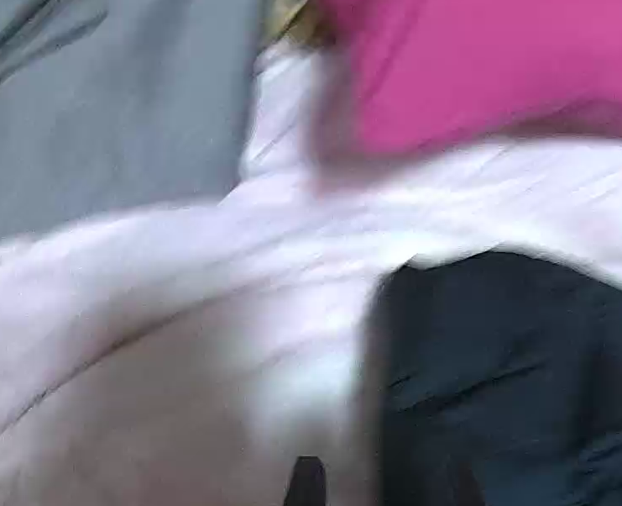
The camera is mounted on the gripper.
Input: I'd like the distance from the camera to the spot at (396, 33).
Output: Roughly 253 mm.
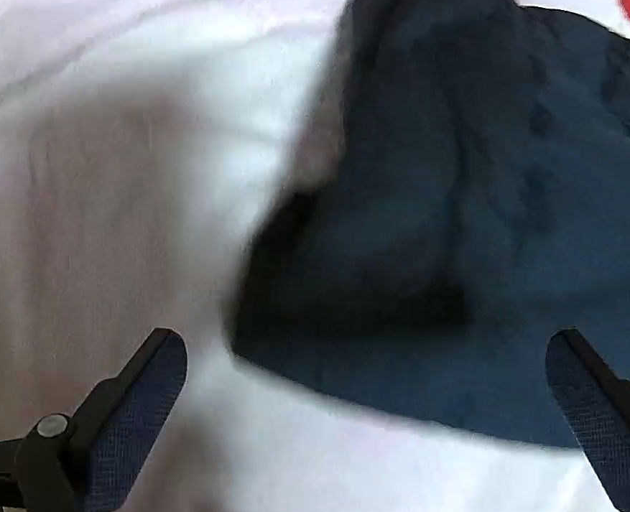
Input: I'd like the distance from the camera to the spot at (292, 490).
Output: Roughly 150 mm.
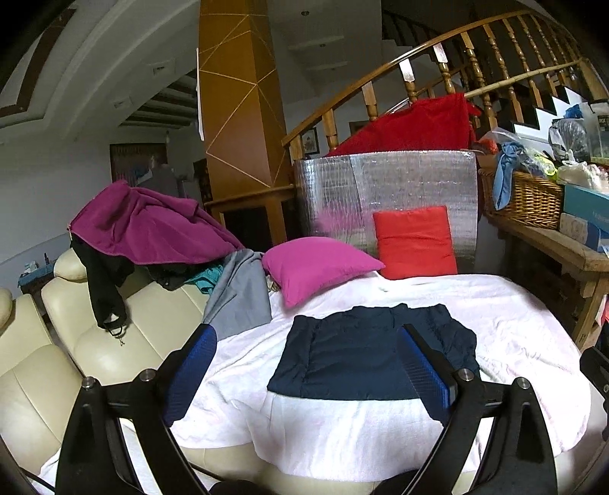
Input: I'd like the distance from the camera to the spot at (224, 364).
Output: Roughly 602 mm.
